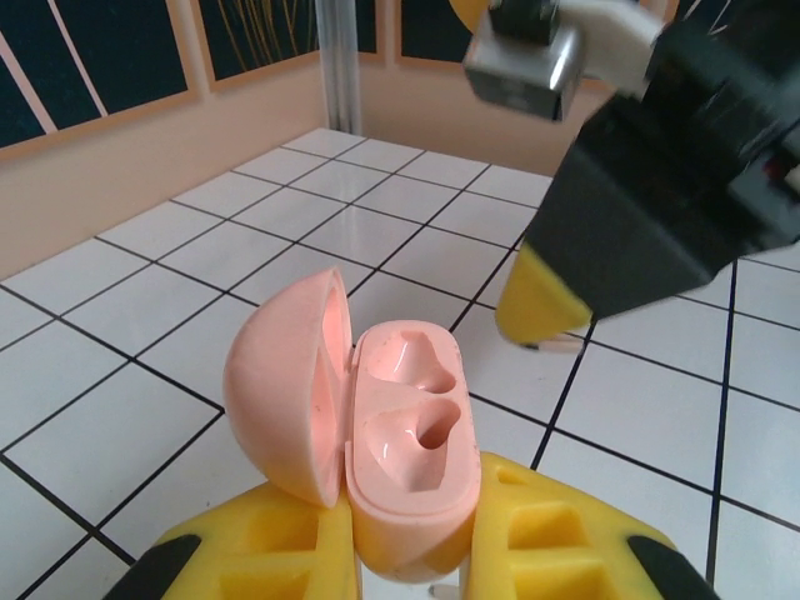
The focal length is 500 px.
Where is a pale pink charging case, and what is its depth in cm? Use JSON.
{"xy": [384, 413], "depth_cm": 7.9}
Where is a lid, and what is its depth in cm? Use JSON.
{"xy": [288, 368], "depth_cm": 6.7}
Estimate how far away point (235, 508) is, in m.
0.068
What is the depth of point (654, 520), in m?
0.278
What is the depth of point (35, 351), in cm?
38.9
